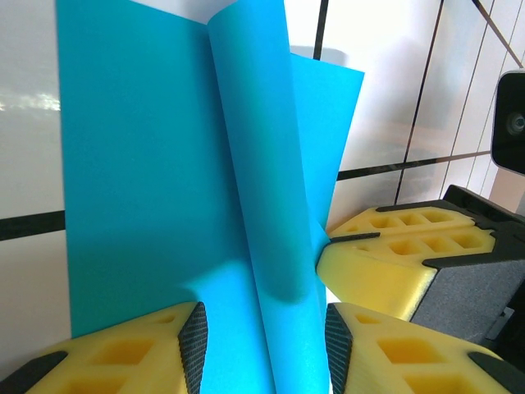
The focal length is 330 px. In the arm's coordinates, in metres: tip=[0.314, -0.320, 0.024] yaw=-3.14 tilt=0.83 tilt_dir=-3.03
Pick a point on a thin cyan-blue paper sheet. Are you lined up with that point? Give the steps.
Thin cyan-blue paper sheet: pixel (161, 226)
Going straight down, the gripper lands at: (251, 307)
Error right in the image ≈ -0.021 m
Error up in the image ≈ 0.031 m
Image right, in the arm's axes = (cos(yaw), sin(yaw)) = (cos(-3.14), sin(-3.14)) = (-1.000, -0.002)
Image up, in the arm's axes = (-sin(yaw), cos(yaw)) = (0.002, -1.000)
Move = error right · image right + error up · image up = -0.021 · (-1.000, -0.002) + 0.031 · (0.002, -1.000) = (0.021, -0.031) m
Target = tip + move = (0.314, -0.320) + (0.021, -0.031) = (0.335, -0.351) m
Length of the move = √(0.021² + (-0.031)²) = 0.037 m
Lined up (within 0.02 m)? 0.037 ≥ 0.02, so no
